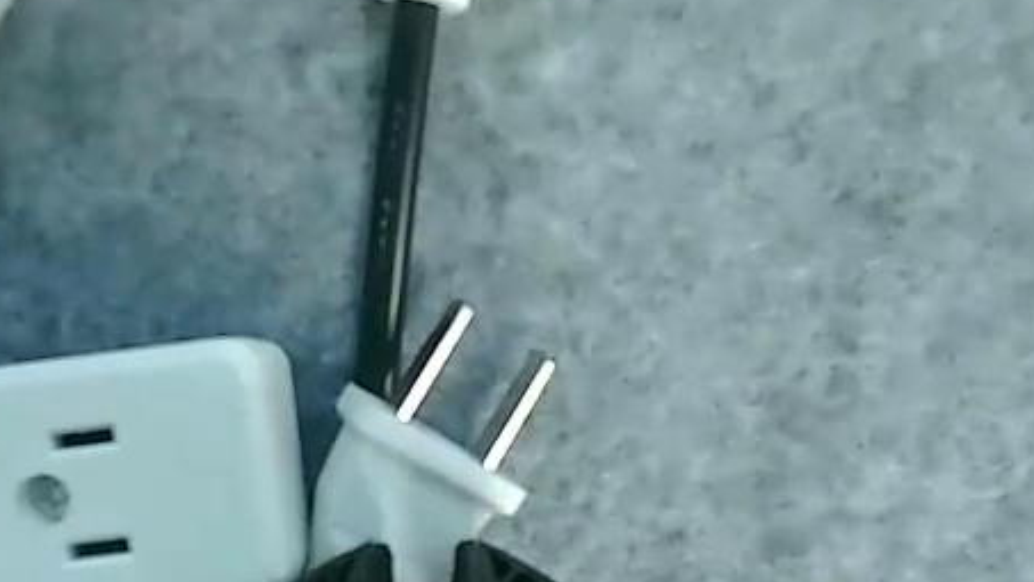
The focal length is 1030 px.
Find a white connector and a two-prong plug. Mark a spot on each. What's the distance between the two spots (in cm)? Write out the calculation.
White connector: pixel (97, 491), depth ≈ 13.6 cm
Two-prong plug: pixel (402, 487), depth ≈ 13.7 cm
Difference across the image ≈ 4.0 cm
Depth difference = 13.7 - 13.6 = 0.1 cm
Straight-line distance = sqrt(difference across the image^2 + depth difference^2) = sqrt(4.0^2 + 0.1^2) = 4.0 cm
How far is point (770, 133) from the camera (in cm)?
14.9
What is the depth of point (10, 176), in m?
0.148
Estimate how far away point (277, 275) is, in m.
0.150
